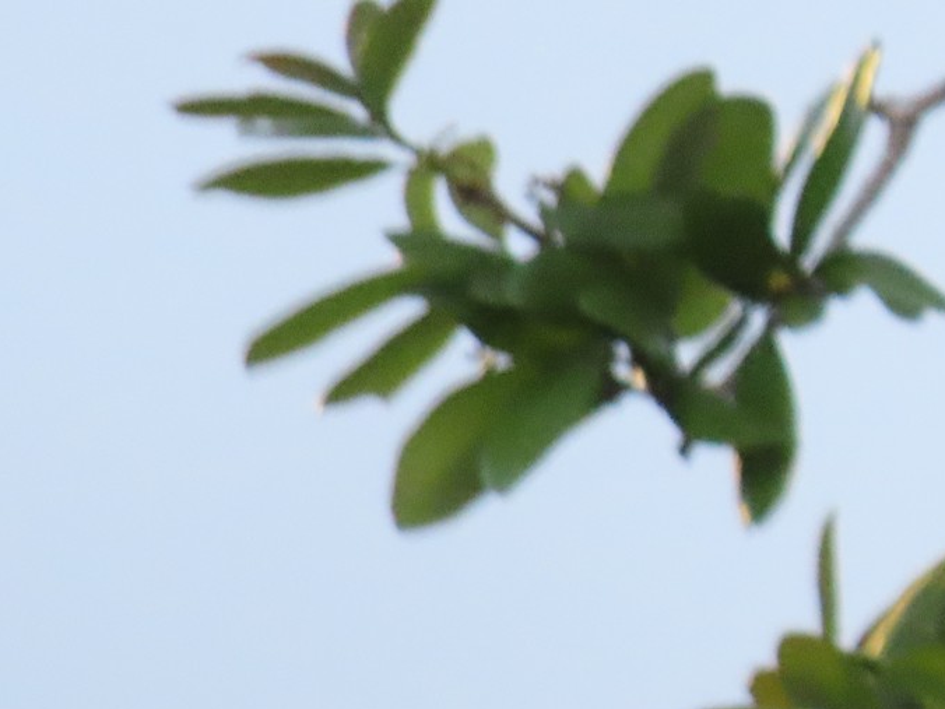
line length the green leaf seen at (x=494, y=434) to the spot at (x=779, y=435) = 2.8 inches
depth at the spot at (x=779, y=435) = 29.3 inches
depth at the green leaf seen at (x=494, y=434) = 29.8 inches
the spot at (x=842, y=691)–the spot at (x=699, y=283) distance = 4.3 inches
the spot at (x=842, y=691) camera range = 28.3 inches
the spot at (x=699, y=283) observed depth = 29.7 inches
